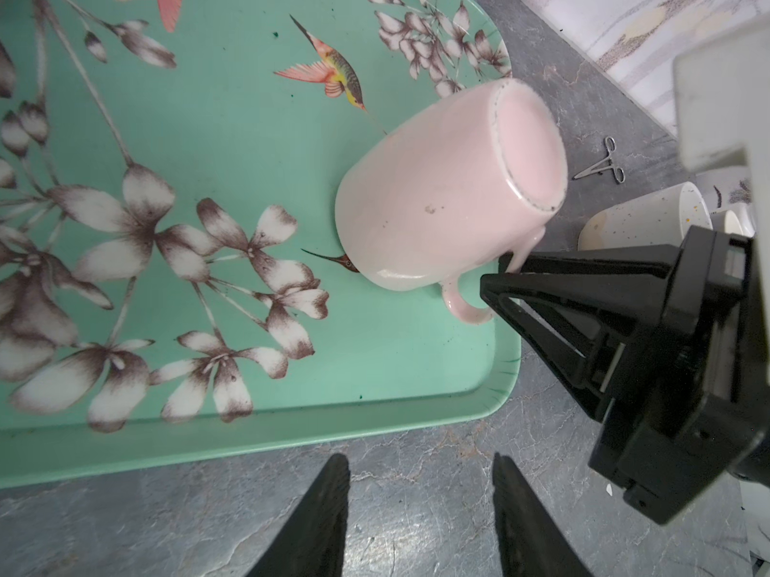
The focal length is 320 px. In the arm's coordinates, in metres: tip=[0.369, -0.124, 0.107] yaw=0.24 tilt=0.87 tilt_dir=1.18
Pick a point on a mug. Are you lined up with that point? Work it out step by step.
Mug: pixel (453, 195)
Spot straight below the gripper: (421, 471)
Offset right in the picture ≈ 0.022 m
Offset up in the picture ≈ 0.090 m
Picture right, in the arm's axes = (cos(yaw), sin(yaw)) = (cos(0.24), sin(0.24)) = (0.971, 0.238)
Picture up, in the arm's axes = (-sin(yaw), cos(yaw)) = (-0.238, 0.971)
Move = offset right × picture right + offset up × picture up = 0.022 × (0.971, 0.238) + 0.090 × (-0.238, 0.971) = (0.000, 0.093) m
Target = tip + move = (0.369, -0.124) + (0.000, 0.093) = (0.369, -0.031) m
Distance to move = √(0.000² + 0.093²) = 0.093 m
Lined up (within 0.02 m)? 0.093 ≥ 0.02, so no
